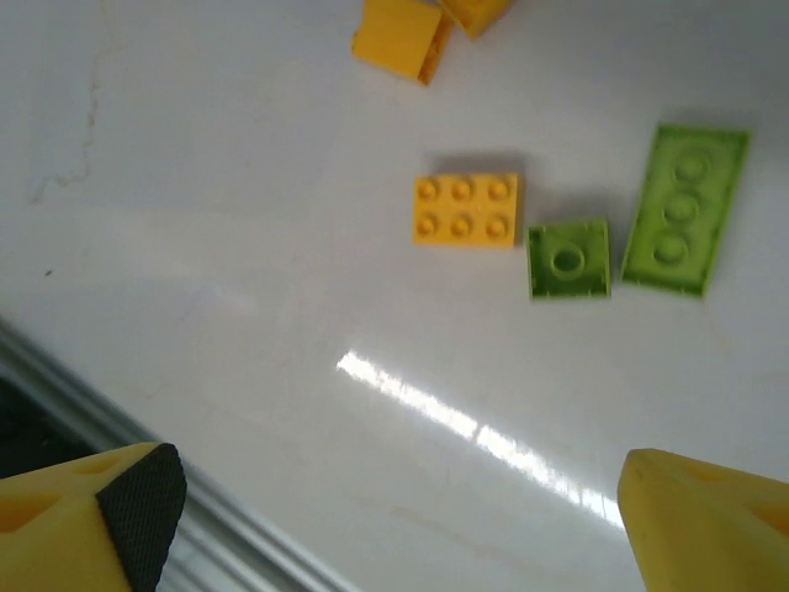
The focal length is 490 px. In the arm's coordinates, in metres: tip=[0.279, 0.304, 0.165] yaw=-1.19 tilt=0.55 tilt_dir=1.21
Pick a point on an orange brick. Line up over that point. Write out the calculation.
Orange brick: at (466, 210)
Going straight down, the gripper lands at: (527, 337)
Error right in the image ≈ -0.026 m
Error up in the image ≈ 0.059 m
Image right, in the arm's axes = (cos(yaw), sin(yaw)) = (cos(-1.19), sin(-1.19)) = (0.372, -0.928)
Image up, in the arm's axes = (-sin(yaw), cos(yaw)) = (0.928, 0.372)
Move = error right × image right + error up × image up = -0.026 × (0.372, -0.928) + 0.059 × (0.928, 0.372) = (0.045, 0.046) m
Target = tip + move = (0.279, 0.304) + (0.045, 0.046) = (0.324, 0.350) m
Distance to move = √(0.045² + 0.046²) = 0.064 m
Lined up before moving (within 0.02 m)? 0.064 ≥ 0.02, so no
